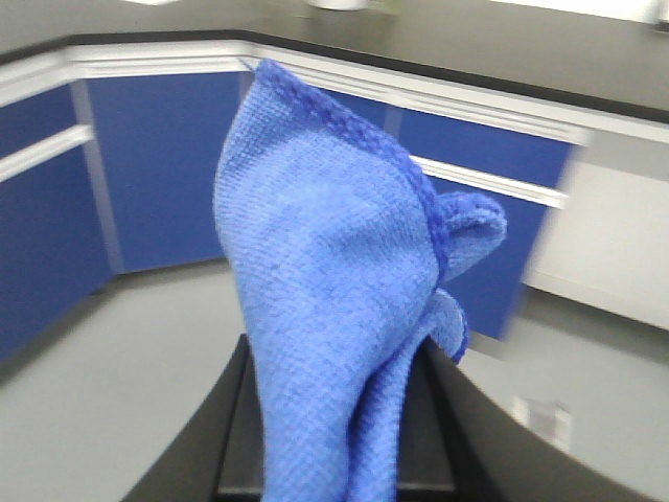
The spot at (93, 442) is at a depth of 1150 mm.
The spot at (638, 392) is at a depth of 1393 mm.
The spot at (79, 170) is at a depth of 1114 mm.
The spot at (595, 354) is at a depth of 1496 mm.
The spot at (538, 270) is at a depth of 1598 mm.
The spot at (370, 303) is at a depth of 94 mm.
